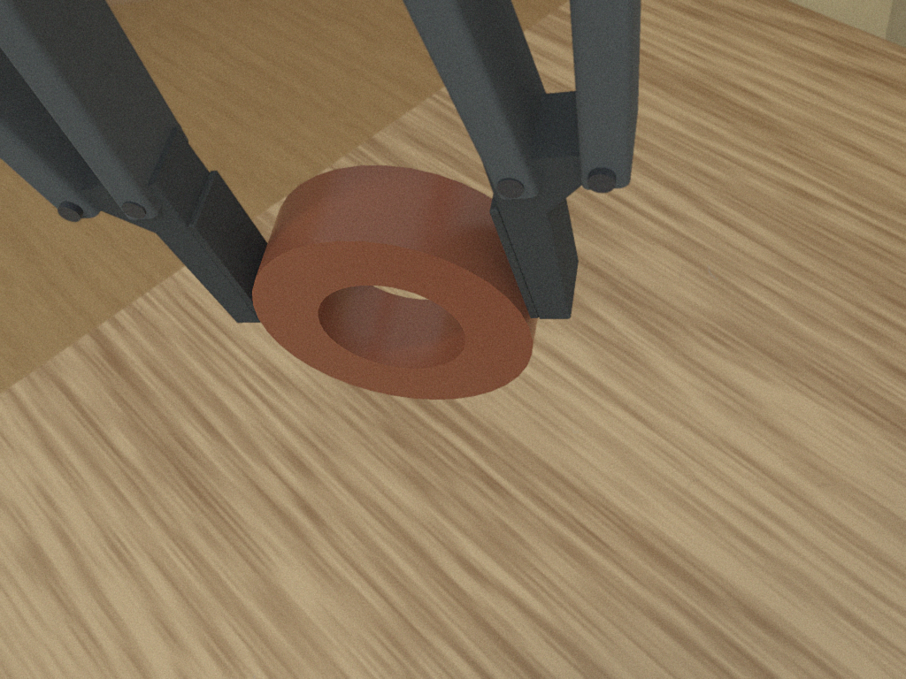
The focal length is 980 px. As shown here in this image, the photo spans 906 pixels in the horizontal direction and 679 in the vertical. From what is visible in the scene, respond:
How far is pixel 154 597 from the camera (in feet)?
1.44

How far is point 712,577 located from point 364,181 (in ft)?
0.94

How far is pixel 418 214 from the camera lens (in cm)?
18.6

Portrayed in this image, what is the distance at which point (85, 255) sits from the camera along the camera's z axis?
1946 millimetres

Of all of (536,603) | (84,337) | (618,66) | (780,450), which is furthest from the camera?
(84,337)

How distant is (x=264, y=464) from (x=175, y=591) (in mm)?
71

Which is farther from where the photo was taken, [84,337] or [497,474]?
[84,337]

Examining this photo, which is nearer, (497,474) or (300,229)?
(300,229)

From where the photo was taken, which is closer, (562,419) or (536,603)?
(536,603)

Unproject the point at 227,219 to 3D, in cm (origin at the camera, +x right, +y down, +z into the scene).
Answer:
(-4.7, -2.5, 20.3)

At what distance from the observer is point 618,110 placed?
0.471 feet

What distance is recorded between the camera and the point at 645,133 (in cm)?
58.8

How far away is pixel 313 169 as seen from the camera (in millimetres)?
2023

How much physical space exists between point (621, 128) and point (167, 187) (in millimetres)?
89

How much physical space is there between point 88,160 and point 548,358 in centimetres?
34.0

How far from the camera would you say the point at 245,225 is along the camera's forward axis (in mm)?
210

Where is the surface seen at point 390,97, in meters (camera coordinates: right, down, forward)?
(-0.136, -0.528, 2.138)

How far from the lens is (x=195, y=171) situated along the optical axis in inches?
7.70

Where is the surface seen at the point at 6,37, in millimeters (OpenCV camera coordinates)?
(-69, -47, 152)

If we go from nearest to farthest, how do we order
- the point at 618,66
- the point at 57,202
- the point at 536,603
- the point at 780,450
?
the point at 618,66
the point at 57,202
the point at 536,603
the point at 780,450

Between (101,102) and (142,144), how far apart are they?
1.4cm

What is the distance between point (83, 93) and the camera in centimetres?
16.4
